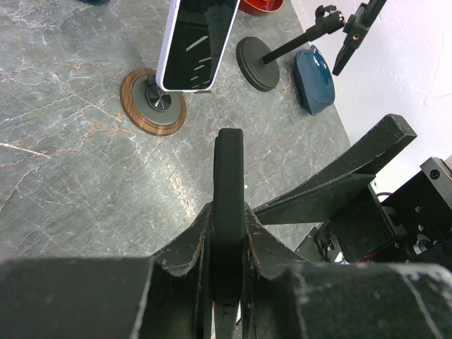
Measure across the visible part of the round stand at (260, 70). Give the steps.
Actual span ≈ 10.9 cm
Opposite edges: (244, 38), (270, 90)
Apparent span = √((270 - 244)² + (90 - 38)²) = 58 px
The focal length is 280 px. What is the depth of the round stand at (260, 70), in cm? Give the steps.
Distance = focal length · actual span / apparent span = 280 · 10.9 / 58 = 52.6 cm
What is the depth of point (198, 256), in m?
0.078
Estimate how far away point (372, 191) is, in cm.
19.7
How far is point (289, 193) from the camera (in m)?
0.193
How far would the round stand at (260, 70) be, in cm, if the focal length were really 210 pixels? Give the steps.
Distance = focal length · actual span / apparent span = 210 · 10.9 / 58 = 39.5 cm
